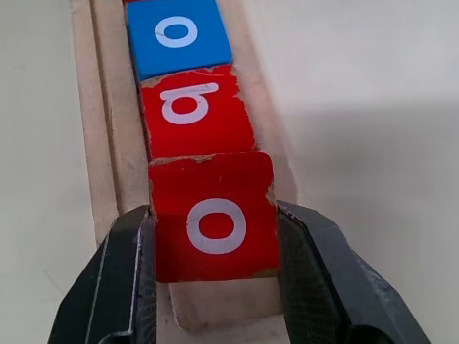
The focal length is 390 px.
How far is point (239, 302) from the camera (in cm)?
10.3
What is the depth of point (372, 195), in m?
0.12
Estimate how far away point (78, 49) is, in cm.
13.2
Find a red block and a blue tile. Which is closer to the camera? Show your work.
Red block: at (215, 210), depth ≈ 9.5 cm
Blue tile: at (178, 31), depth ≈ 12.1 cm
Depths: 9.5 < 12.1
Answer: red block
